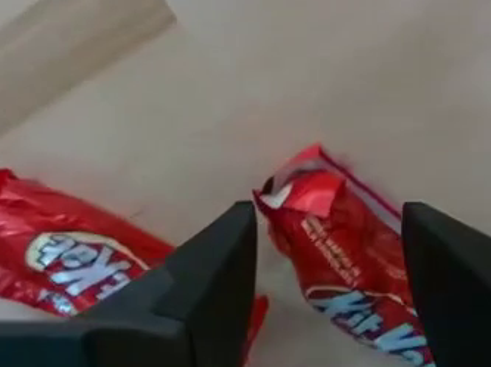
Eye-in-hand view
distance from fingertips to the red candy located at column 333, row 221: 9 millimetres
